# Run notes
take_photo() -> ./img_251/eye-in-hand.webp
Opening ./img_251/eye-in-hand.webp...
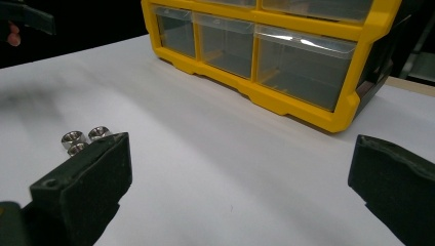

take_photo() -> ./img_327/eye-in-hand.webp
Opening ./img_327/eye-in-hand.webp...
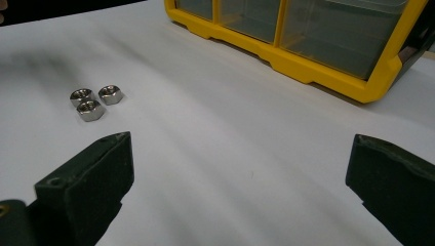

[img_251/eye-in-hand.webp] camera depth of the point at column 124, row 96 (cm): 35
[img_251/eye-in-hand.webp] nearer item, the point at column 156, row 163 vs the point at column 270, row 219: point at column 270, row 219
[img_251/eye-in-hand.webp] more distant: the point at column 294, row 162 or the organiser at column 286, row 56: organiser at column 286, row 56
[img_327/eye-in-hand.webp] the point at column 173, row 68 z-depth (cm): 31
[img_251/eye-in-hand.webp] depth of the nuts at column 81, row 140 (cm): 26
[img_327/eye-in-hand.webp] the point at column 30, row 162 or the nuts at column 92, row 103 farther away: nuts at column 92, row 103
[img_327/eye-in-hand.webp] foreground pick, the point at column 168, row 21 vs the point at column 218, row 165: point at column 218, row 165
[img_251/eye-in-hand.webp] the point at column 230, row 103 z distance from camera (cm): 33
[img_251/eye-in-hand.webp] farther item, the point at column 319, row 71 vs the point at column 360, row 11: point at column 319, row 71
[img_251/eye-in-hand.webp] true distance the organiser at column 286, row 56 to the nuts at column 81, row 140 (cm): 26
